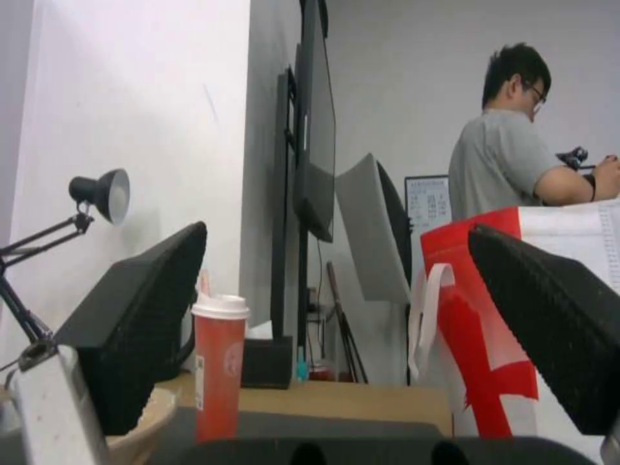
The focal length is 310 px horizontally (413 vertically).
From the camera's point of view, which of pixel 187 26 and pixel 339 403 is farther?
pixel 187 26

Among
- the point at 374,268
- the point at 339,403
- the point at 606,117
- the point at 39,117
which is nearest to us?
the point at 339,403

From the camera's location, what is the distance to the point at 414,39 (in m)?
3.090

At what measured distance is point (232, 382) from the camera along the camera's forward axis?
1.553ft

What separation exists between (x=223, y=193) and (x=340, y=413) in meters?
0.619

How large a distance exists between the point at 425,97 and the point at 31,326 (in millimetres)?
3087

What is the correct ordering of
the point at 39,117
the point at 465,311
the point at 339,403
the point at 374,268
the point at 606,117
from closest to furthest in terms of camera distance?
the point at 465,311, the point at 339,403, the point at 39,117, the point at 374,268, the point at 606,117

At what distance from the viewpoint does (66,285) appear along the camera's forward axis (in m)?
1.064

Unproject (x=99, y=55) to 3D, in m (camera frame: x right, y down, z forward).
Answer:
(-0.764, -0.480, 1.128)

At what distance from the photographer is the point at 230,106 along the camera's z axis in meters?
1.043

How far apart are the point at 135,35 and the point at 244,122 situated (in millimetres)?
490

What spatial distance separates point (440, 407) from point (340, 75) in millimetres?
2857

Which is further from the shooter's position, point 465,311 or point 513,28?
point 513,28

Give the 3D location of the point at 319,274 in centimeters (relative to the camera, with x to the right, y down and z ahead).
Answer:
(8.6, 30.0, 297.2)

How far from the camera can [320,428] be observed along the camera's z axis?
0.613m

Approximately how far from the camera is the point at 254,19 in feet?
3.646

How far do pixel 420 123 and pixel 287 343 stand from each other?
2609 mm

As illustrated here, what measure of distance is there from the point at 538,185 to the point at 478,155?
220 millimetres

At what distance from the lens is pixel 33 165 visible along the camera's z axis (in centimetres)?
112.1

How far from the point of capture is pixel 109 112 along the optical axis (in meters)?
1.102

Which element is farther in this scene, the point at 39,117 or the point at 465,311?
the point at 39,117

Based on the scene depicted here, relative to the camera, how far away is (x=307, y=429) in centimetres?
61.0

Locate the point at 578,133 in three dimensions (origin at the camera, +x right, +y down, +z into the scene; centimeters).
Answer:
(235.2, -65.1, 271.7)
